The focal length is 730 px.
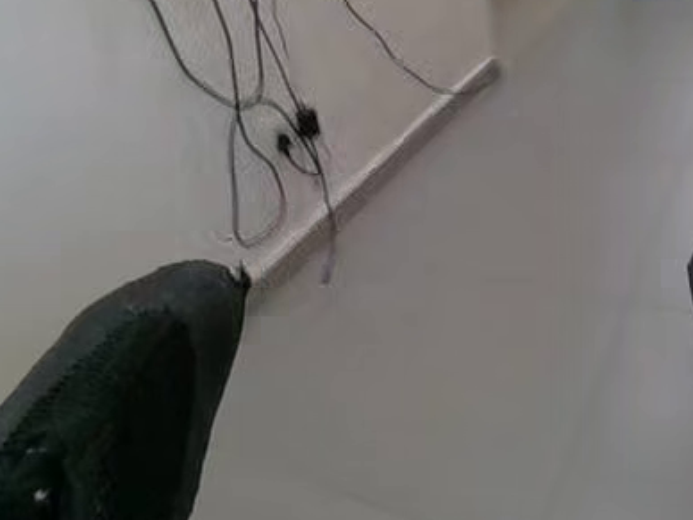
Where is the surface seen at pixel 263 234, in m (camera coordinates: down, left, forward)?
(-0.048, 0.152, 1.376)

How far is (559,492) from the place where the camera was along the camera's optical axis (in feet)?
3.096

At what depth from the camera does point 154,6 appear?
106.7 centimetres

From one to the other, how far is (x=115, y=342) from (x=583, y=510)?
3.125 feet

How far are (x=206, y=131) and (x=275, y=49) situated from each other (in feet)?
0.702

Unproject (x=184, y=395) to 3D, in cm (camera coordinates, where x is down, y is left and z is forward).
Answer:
(1.5, 1.8, 8.6)

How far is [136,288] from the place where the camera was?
8.9 centimetres

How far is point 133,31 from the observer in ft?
3.439

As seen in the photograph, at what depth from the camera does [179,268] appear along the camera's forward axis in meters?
0.099

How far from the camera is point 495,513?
37.11 inches

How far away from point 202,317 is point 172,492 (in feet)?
0.064

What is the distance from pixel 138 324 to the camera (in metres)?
0.080

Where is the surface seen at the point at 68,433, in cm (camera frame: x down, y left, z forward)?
(1.5, 2.5, 6.9)

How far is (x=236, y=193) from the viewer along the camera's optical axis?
1294 mm

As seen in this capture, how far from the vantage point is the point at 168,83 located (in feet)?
3.672

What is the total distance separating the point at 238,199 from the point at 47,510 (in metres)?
1.253
